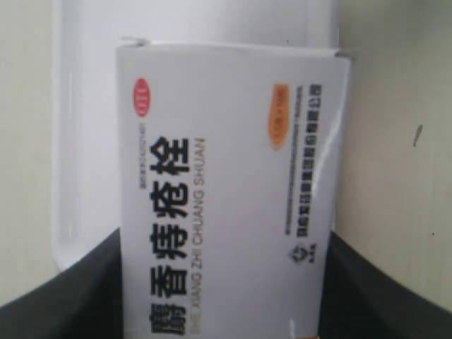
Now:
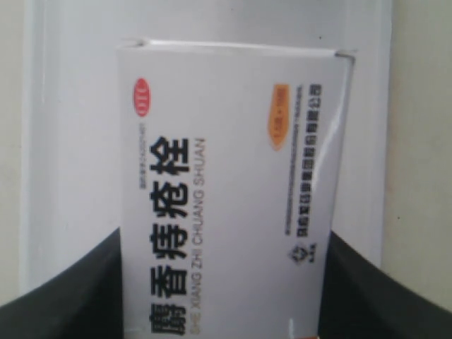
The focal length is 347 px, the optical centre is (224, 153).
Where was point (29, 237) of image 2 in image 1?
[60, 207]
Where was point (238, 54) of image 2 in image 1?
moved
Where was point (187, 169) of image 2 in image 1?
moved
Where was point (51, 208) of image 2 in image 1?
[77, 183]
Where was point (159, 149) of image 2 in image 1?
moved
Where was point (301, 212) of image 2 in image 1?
moved
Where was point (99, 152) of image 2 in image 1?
[115, 136]
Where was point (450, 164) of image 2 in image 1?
[388, 136]
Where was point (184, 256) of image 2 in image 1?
moved
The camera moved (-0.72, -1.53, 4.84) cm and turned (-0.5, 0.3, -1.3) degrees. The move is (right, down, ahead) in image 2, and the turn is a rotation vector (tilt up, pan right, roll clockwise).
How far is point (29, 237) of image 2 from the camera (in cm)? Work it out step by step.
Match in image 1: (60, 207)
Lens distortion: small
Without the rotation = (60, 207) rotated by (0.5, -0.3, 1.3) degrees = (57, 200)
Parallax in y = 200 - 237 = -37 px
Pixels from centre = 200 - 153 = 47 px
Depth = (focal length * move down - pixels from centre * move ahead) / parallax = (347 * (-1.53) - 47 * 4.84) / (-37) = (-530.91 - 227.48) / (-37) = -758.39 / (-37) = 20.5 cm
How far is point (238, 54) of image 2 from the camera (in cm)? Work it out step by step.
Match in image 1: it moved, so can't triangulate
Depth by eye ≈ 7.6 cm
